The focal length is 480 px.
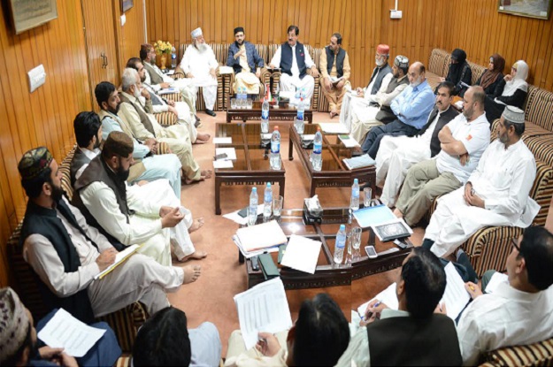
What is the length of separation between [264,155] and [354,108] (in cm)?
210

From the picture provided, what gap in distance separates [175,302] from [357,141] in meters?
3.72

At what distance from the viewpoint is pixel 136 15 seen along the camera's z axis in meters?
7.62

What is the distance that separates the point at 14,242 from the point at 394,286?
7.47 ft

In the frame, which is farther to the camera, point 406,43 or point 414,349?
point 406,43

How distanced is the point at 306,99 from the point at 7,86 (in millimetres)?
4845

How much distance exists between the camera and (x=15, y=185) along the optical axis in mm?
3053

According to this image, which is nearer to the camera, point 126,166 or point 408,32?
point 126,166

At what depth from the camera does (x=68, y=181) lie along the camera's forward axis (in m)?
3.43

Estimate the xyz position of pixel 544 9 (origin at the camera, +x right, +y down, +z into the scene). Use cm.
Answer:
(357, -232, 644)

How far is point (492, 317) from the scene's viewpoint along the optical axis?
88.7 inches

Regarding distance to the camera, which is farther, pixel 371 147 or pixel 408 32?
pixel 408 32

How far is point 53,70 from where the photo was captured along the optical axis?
12.5ft

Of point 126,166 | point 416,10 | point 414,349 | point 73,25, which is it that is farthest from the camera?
point 416,10

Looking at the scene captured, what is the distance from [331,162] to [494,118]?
2674 mm

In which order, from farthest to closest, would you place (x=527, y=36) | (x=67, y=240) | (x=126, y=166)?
(x=527, y=36)
(x=126, y=166)
(x=67, y=240)

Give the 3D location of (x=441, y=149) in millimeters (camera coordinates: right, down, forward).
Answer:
(1709, -358, 5020)

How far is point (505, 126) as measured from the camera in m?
3.95

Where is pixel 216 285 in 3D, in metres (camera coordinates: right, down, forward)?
(-0.48, 0.81, 3.82)

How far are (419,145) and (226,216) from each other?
233 centimetres

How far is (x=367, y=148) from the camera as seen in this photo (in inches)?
239

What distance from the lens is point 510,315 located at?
2.25 metres

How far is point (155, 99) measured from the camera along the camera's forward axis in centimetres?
613
